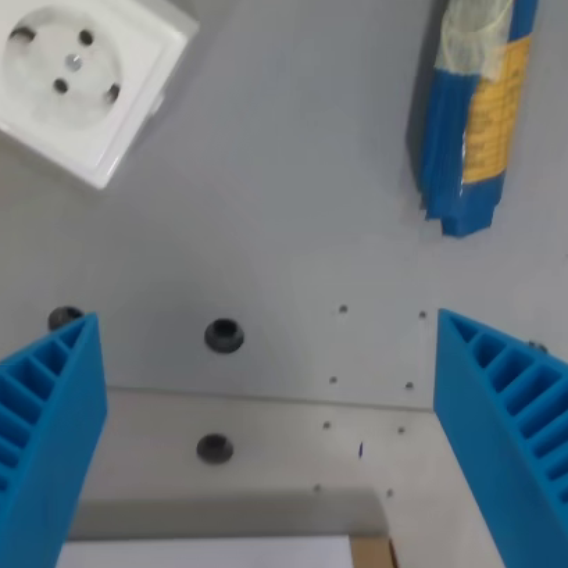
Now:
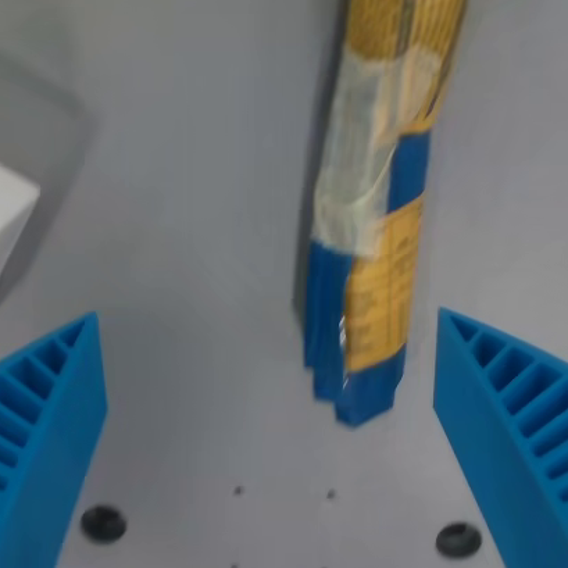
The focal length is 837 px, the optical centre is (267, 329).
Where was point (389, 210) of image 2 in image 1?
[509, 39]
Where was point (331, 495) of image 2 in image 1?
[423, 314]
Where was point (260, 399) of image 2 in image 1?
[369, 224]
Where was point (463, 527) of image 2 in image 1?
[533, 347]
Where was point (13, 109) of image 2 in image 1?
out of view
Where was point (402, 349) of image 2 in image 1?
[503, 173]
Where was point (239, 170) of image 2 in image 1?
[372, 10]
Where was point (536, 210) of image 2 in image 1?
out of view
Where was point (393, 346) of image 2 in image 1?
[499, 166]
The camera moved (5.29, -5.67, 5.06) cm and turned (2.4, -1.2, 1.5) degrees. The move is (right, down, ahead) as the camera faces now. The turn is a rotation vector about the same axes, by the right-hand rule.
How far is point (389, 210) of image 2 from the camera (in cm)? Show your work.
Same point in image 1: (509, 39)
Lens distortion: small
With the camera's turn undone = (509, 39) rotated by (-2.4, 1.2, -1.5) degrees = (517, 70)
Parallax in y = 70 - 210 = -140 px
Pixels from centre = 70 - 329 = -259 px
Depth = (focal length * move down - pixels from centre * move ahead) / parallax = (837 * (-5.67) - (-259) * 5.06) / (-140) = (-4745.79 - (-1310.54)) / (-140) = -3435.25 / (-140) = 24.5 cm
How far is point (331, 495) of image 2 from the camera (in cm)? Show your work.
Same point in image 1: (423, 314)
Lens distortion: small
With the camera's turn undone = (423, 314) rotated by (-2.4, 1.2, -1.5) degrees = (441, 345)
Parallax in y = 345 - 495 = -150 px
Pixels from centre = 345 - 329 = 16 px
Depth = (focal length * move down - pixels from centre * move ahead) / parallax = (837 * (-5.67) - 16 * 5.06) / (-150) = (-4745.79 - 80.96) / (-150) = -4826.75 / (-150) = 32.2 cm
